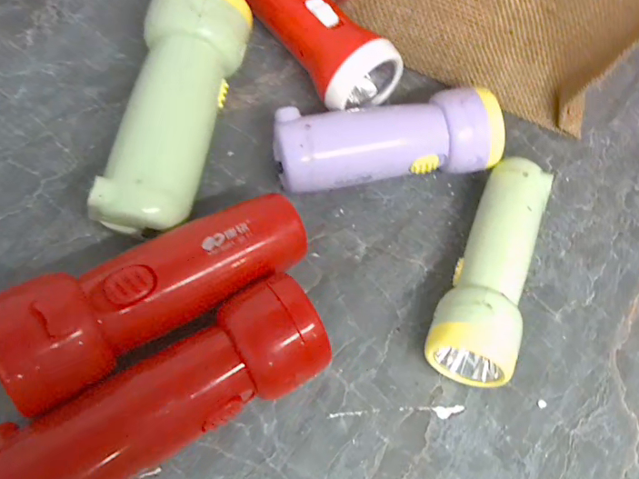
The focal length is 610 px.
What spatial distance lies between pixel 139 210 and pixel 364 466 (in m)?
0.145

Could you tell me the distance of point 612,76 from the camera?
0.415 meters

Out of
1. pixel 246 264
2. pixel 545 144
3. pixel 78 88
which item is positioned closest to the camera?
pixel 246 264

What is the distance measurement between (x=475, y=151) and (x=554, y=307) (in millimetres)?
99

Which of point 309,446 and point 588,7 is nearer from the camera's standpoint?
point 309,446

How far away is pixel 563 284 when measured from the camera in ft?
1.138

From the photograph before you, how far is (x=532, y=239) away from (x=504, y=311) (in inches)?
2.01

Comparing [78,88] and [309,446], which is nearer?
[309,446]

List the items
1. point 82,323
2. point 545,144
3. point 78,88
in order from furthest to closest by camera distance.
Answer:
1. point 545,144
2. point 78,88
3. point 82,323

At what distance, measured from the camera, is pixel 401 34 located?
14.54 inches

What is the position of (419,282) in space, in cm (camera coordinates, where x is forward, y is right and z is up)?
(33.3, 5.5, -2.2)

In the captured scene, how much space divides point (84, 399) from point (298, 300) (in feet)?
0.267

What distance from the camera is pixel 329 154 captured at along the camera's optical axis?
0.315 meters

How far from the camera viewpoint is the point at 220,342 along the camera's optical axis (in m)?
0.272

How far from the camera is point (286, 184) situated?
0.325 meters

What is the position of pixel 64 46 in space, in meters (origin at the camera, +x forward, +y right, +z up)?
(0.351, -0.118, 0.090)

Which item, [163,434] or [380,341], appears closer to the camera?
[163,434]

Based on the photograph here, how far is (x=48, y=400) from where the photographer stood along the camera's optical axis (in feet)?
0.859

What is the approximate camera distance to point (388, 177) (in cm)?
33.3

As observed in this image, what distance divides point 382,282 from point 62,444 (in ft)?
0.485

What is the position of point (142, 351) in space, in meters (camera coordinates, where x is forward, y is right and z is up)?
(0.300, -0.070, -0.044)

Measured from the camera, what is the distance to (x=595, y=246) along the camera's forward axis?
36.0 centimetres

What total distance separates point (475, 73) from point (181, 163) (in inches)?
7.14
